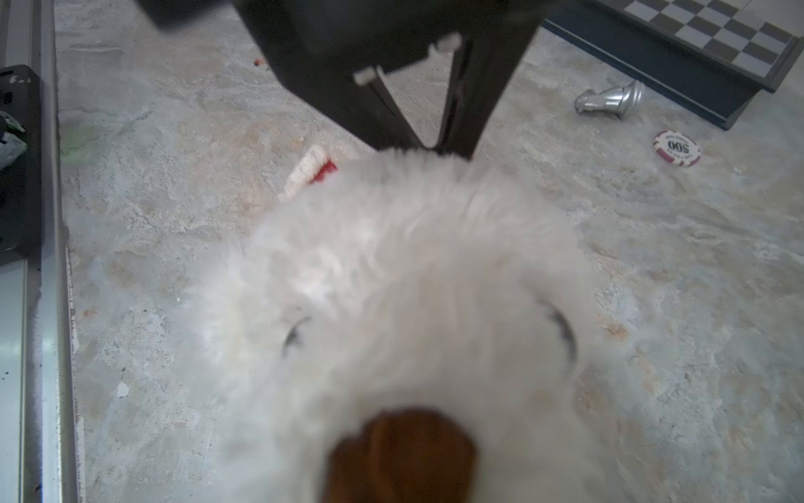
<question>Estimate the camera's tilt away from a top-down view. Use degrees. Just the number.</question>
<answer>30</answer>
